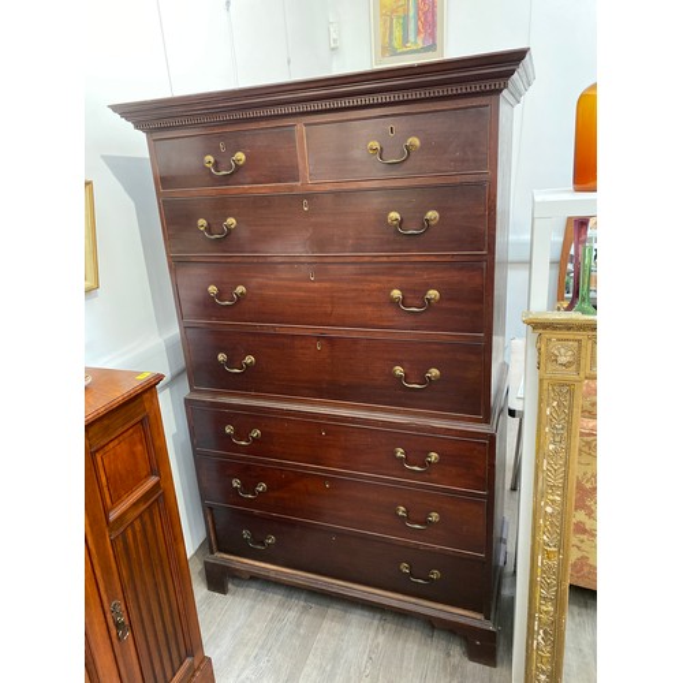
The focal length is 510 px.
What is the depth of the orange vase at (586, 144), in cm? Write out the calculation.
Endpoints: (584, 89), (584, 192)
True size ≈ 21.6 cm
Size in pixels = 192 - 89 = 103 px
Depth = focal length · true size / size in pixels = 510 · 21.6 / 103 = 107.0 cm
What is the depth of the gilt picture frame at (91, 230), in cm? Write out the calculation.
Endpoints: (89, 180), (91, 292)
True size ≈ 28.8 cm
Size in pixels = √((91 - 89)² + (292 - 180)²) = 112 px
Depth = focal length · true size / size in pixels = 510 · 28.8 / 112 = 131.1 cm
